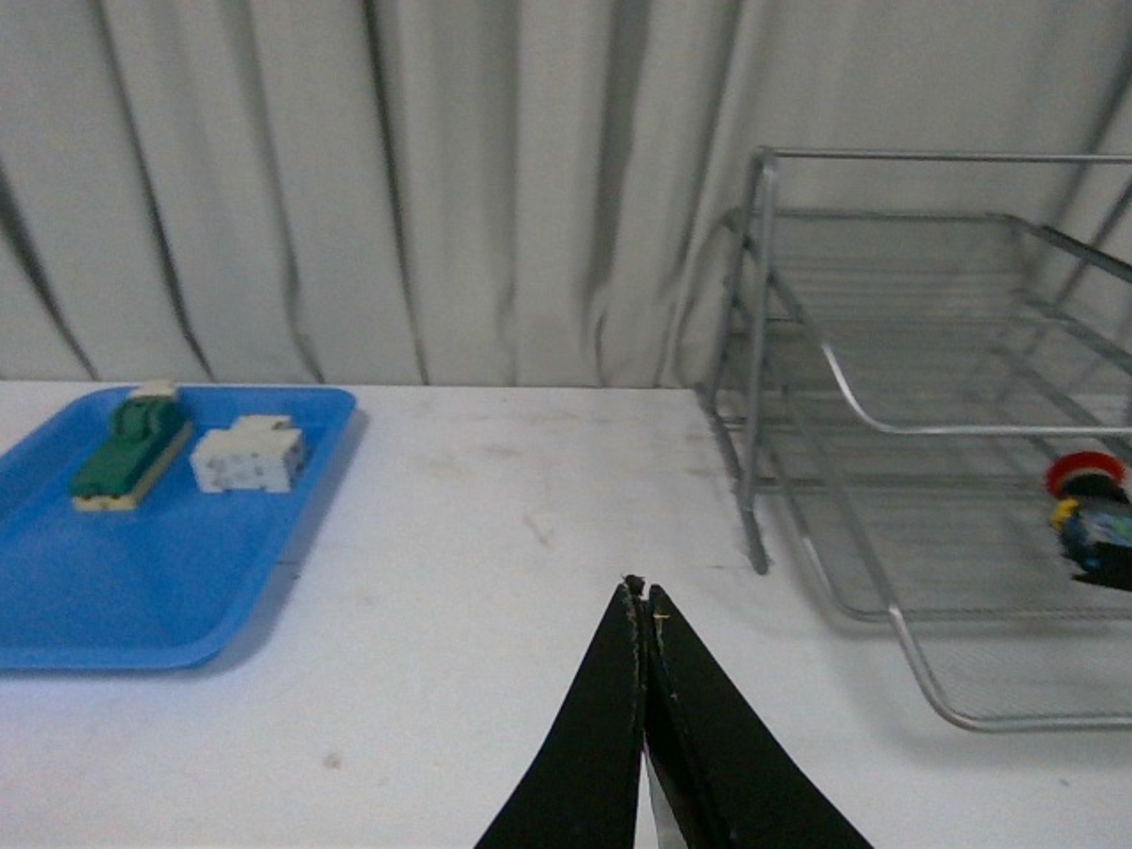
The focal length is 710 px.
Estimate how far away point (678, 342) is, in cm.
68.6
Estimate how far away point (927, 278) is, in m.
0.644
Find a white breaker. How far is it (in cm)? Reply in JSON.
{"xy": [260, 451], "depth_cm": 55.7}
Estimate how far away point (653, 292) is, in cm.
65.0
